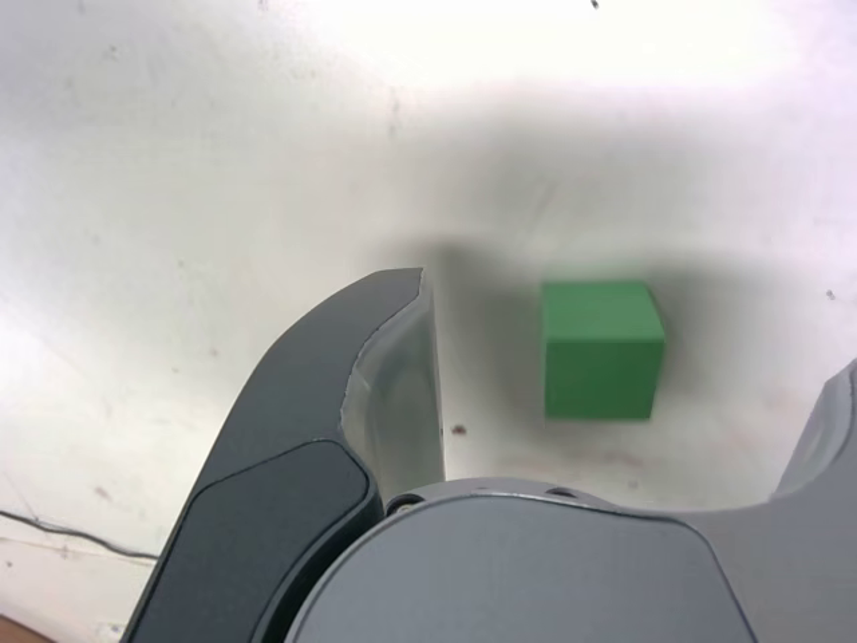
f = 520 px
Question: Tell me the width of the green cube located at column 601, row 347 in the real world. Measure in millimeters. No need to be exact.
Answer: roughly 41mm

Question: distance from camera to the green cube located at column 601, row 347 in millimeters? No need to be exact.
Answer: roughly 181mm

